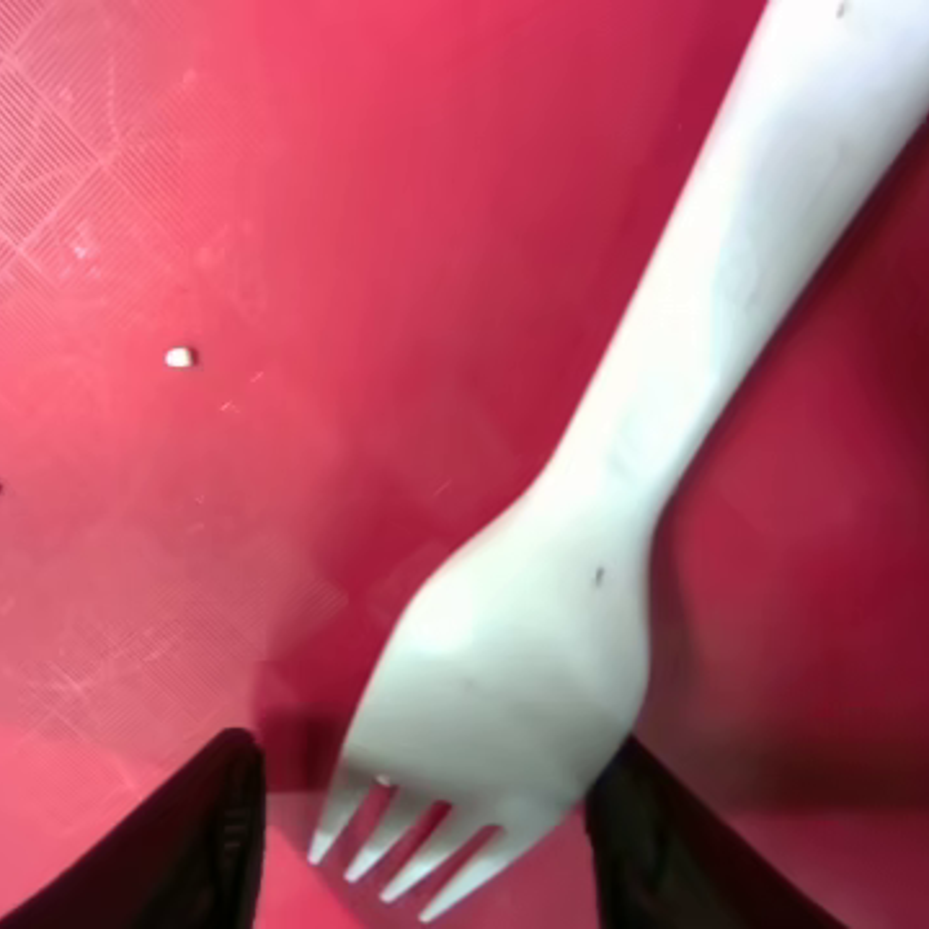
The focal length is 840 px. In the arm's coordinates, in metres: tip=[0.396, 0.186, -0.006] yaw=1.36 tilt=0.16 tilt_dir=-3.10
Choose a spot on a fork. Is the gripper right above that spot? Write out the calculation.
Fork: pixel (638, 519)
Going straight down, the gripper lands at: (420, 769)
Gap right in the picture ≈ 0.021 m
Gap up in the picture ≈ 0.032 m
Picture right, in the arm's axes = (cos(yaw), sin(yaw)) = (cos(1.36), sin(1.36)) = (0.209, 0.978)
Picture up, in the arm's axes = (-sin(yaw), cos(yaw)) = (-0.978, 0.209)
Move = gap right × picture right + gap up × picture up = 0.021 × (0.209, 0.978) + 0.032 × (-0.978, 0.209) = (-0.027, 0.027) m
New position = tip + move = (0.396, 0.186) + (-0.027, 0.027) = (0.369, 0.213) m
Distance to move = √((-0.027)² + 0.027²) = 0.038 m
Lined up (within 0.02 m)? 0.038 ≥ 0.02, so no
